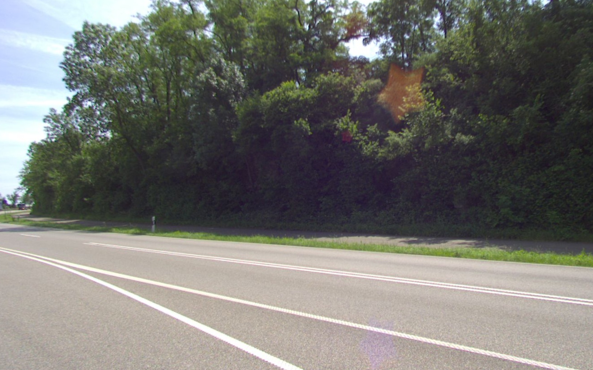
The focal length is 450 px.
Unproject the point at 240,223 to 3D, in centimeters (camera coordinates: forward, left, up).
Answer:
(3230, 390, -268)

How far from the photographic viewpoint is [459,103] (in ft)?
75.9

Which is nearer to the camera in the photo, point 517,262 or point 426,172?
point 517,262

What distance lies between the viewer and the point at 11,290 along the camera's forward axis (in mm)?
8875

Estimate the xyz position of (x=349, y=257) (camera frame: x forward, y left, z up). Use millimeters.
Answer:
(12668, -1525, -2017)

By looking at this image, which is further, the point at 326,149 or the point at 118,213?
the point at 118,213

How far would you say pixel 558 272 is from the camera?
8.71 m

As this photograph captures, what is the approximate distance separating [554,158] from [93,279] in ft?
57.4

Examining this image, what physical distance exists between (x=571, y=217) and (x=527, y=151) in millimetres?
4989

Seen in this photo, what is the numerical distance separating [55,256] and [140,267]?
5271 millimetres

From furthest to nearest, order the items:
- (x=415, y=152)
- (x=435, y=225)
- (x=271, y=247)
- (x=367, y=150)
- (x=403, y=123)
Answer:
(x=403, y=123) → (x=367, y=150) → (x=415, y=152) → (x=435, y=225) → (x=271, y=247)

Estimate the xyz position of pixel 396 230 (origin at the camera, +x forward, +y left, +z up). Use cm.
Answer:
(2174, -492, -220)

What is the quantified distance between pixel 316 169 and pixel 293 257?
1529 centimetres

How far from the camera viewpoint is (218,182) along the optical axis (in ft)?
120

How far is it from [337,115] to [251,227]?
9.52 m

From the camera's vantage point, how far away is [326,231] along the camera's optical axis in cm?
2527

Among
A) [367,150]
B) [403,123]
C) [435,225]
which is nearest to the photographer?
[435,225]

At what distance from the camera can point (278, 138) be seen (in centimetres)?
2800

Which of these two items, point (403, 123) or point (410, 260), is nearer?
point (410, 260)

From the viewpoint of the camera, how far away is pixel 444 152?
22241mm

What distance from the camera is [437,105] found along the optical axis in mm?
21458

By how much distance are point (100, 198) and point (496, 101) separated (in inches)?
1868

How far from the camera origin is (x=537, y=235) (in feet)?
56.0
